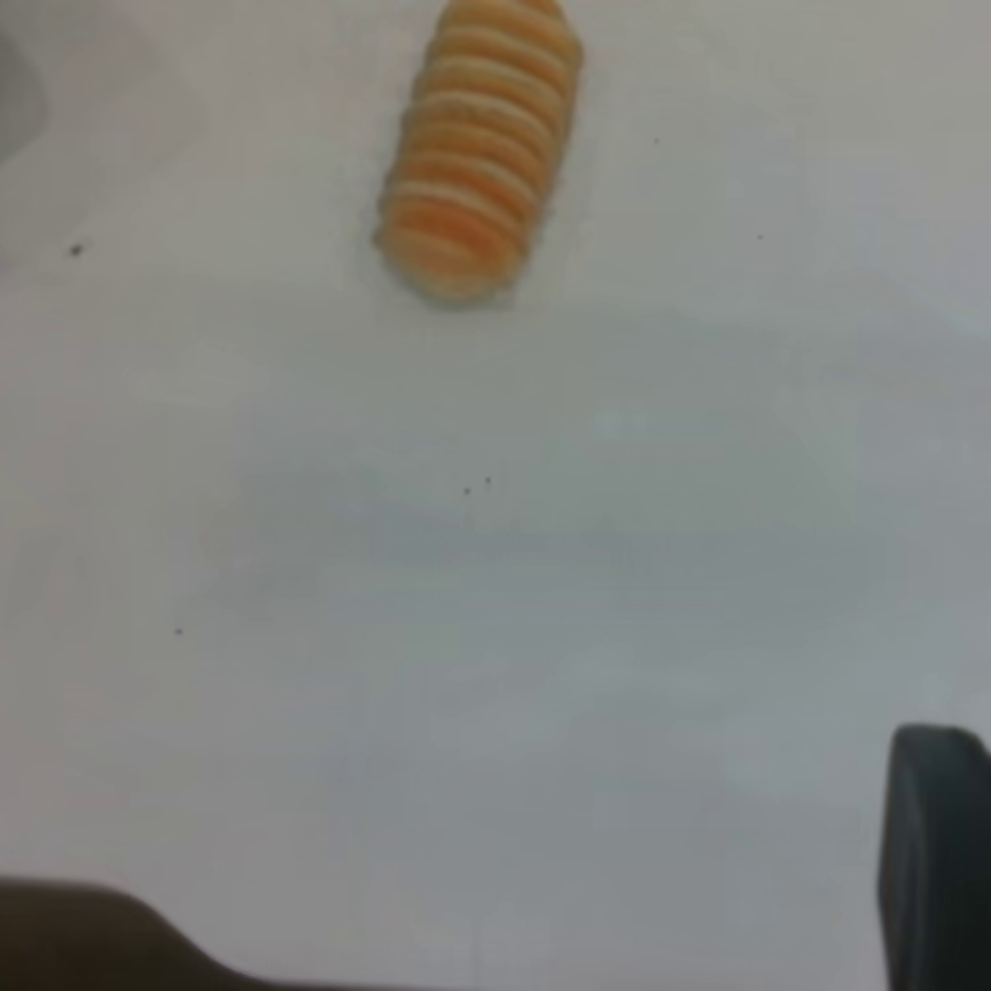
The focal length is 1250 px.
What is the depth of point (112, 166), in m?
0.530
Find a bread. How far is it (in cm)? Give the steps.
Location: (490, 114)
Edge pixels: (403, 122), (555, 166)
Apparent size = √((555 - 403)² + (166 - 122)²) = 158 px
Real size ≈ 6.2 cm
Distance = focal length · real size / apparent size = 1250 · 6.2 / 158 = 49.1 cm
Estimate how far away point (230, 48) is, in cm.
55.8
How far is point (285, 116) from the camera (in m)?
0.543
